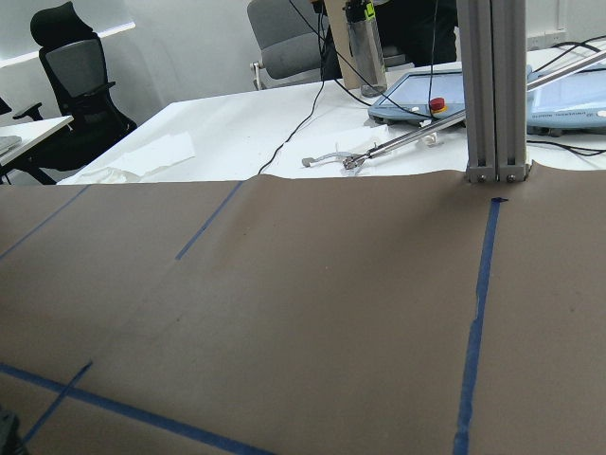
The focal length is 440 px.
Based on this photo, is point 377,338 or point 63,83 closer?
point 377,338

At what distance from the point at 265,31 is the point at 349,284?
2.17 metres

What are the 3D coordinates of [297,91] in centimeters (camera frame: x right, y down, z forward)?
(-1.9, -41.0, 133.4)

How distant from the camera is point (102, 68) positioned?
2784 mm

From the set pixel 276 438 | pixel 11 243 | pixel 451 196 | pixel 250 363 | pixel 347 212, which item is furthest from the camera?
pixel 11 243

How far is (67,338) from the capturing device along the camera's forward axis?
0.54m

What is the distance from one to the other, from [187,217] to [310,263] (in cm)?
26.8

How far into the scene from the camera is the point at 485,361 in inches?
14.18

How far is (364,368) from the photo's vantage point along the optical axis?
1.275 feet

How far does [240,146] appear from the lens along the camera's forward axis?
1132mm

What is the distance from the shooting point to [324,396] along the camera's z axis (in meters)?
0.38

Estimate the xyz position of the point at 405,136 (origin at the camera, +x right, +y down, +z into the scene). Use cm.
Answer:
(19.5, -17.3, 84.2)

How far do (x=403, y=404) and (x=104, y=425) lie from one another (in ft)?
0.94

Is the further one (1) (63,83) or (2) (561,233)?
(1) (63,83)

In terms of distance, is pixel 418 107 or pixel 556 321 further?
pixel 418 107

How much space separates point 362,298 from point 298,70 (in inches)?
84.86

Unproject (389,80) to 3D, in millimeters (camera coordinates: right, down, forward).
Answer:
(229, -390, 1172)

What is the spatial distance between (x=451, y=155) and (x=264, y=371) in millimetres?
560

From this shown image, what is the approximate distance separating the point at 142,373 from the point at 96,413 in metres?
0.06

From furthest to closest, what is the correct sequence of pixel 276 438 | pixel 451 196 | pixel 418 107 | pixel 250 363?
1. pixel 418 107
2. pixel 451 196
3. pixel 250 363
4. pixel 276 438

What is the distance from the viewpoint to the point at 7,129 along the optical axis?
2.09m

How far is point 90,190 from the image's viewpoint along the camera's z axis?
0.92 m

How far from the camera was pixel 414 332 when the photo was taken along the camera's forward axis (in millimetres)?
403
